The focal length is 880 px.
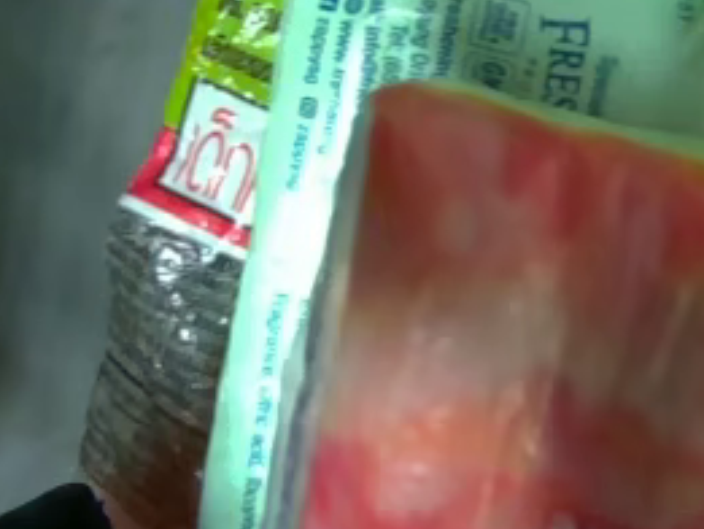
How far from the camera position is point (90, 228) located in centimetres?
11.8

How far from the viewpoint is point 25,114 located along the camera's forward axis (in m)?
0.11

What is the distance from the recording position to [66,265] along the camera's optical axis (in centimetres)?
12.1

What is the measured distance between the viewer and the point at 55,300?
0.12 m

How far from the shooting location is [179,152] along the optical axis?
0.10 meters

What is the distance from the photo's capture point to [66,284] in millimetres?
122

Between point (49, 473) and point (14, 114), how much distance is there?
0.05m

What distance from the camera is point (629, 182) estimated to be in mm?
57

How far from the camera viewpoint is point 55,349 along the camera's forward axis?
0.412 feet

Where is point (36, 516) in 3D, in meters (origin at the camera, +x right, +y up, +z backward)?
(-0.029, -0.024, -0.093)

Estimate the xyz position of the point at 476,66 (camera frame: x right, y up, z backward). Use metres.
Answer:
(0.010, 0.017, -0.073)

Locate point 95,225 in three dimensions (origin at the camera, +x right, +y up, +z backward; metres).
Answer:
(-0.030, 0.005, -0.118)

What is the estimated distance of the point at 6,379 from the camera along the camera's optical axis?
5.06 inches
